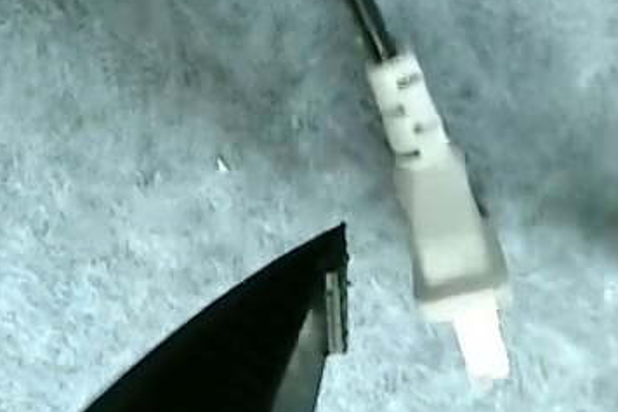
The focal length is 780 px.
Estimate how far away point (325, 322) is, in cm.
12.0
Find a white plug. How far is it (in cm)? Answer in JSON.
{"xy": [460, 285], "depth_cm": 12.1}
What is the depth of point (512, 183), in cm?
12.7
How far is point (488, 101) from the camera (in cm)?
12.0
